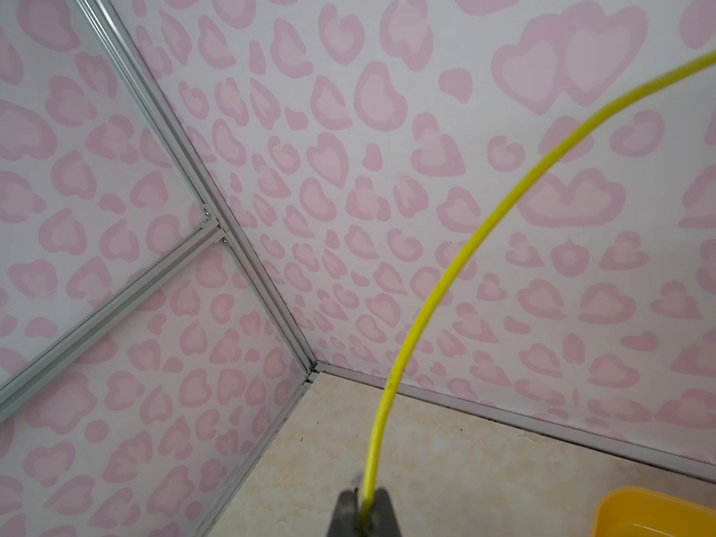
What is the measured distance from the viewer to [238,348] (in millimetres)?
815

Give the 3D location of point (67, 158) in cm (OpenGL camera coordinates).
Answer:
(-43.3, 15.1, -58.0)

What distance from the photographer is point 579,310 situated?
18.78 inches

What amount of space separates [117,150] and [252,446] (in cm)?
61.9

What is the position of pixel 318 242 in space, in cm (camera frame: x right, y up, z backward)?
(-6.9, 4.0, -67.4)

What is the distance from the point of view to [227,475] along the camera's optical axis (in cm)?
80.0

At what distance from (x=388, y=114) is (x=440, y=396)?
1.631 feet

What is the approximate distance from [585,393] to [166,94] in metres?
0.798

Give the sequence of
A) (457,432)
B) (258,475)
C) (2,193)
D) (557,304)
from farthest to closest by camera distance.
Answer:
(258,475) > (457,432) > (2,193) > (557,304)

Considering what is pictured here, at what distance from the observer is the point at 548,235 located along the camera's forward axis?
44.5 cm

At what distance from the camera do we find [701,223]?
14.07 inches

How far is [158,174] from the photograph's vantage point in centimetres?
68.0

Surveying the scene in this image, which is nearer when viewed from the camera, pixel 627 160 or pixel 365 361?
pixel 627 160

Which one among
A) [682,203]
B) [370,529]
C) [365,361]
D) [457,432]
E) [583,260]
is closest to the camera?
[370,529]

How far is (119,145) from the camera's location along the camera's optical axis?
632mm

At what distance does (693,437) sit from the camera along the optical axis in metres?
0.488

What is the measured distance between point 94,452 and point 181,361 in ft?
0.614

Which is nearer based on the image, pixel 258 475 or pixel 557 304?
pixel 557 304

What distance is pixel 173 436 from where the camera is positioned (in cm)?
71.1

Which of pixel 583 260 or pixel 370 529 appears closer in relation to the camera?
pixel 370 529

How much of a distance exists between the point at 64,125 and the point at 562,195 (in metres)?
0.684

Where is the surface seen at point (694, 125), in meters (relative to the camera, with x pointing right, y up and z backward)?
(0.282, 0.111, -0.324)

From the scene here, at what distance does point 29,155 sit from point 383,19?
516 mm
